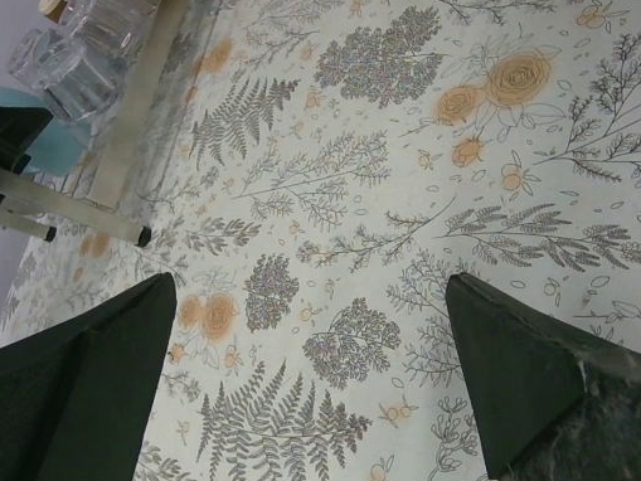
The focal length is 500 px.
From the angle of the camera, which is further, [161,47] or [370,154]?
[161,47]

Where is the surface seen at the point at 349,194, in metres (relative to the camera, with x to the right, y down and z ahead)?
(0.021, -0.034, 0.365)

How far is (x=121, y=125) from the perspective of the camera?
498 millimetres

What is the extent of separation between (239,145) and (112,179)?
136 mm

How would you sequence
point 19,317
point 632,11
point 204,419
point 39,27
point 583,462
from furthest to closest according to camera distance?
1. point 39,27
2. point 19,317
3. point 204,419
4. point 632,11
5. point 583,462

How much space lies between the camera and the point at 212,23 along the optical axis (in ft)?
1.97

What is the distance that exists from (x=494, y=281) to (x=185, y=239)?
30.9cm

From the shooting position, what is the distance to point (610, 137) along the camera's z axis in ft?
0.86

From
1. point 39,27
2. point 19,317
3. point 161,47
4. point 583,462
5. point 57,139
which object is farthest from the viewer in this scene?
point 39,27

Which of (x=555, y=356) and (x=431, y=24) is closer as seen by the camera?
(x=555, y=356)

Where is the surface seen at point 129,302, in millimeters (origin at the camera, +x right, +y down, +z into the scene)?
(-45, 15, 116)

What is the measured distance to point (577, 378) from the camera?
0.257 feet

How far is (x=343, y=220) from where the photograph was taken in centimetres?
36.1

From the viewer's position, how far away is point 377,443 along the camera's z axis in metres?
0.29

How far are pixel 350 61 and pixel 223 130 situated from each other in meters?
0.16

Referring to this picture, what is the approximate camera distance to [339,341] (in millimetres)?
329

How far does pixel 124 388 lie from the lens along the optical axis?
109 mm

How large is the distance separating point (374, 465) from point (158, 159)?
0.42m

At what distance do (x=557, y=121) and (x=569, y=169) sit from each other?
0.03m

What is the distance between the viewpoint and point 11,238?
0.78 metres

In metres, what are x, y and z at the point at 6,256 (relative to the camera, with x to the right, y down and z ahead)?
(-0.502, 0.025, 0.776)

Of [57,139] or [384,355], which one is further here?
[57,139]

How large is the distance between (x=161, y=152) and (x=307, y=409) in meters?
0.37
